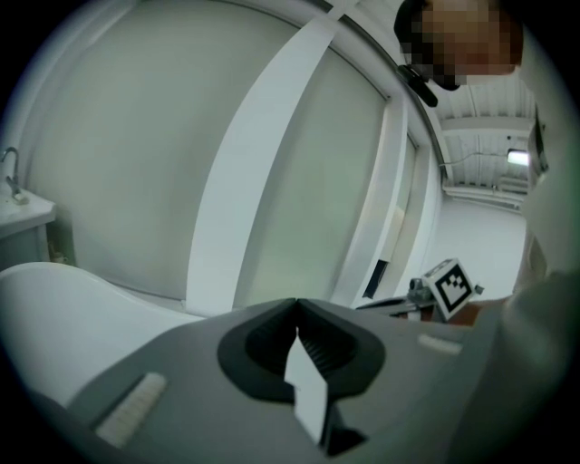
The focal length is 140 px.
how far away is pixel (338, 246) from the camera in this shot
Round it. 39 inches
how far away is pixel (284, 216) from the camera in this shot
Round it. 30 inches
how far away is pixel (372, 256) from the camera in this shot
Round it. 36 inches
how far away is pixel (279, 211) from the camera in this shot
Round it. 29 inches
how far away is pixel (313, 156) from the camera in this shot
Round it. 29 inches
how far away is pixel (268, 155) from the camera in this shot
Round it. 19 inches
Using depth, how far is pixel (338, 246) from pixel (268, 155)? Round it. 31 inches
Need depth of pixel (274, 109) from the camera. Round it. 17 inches
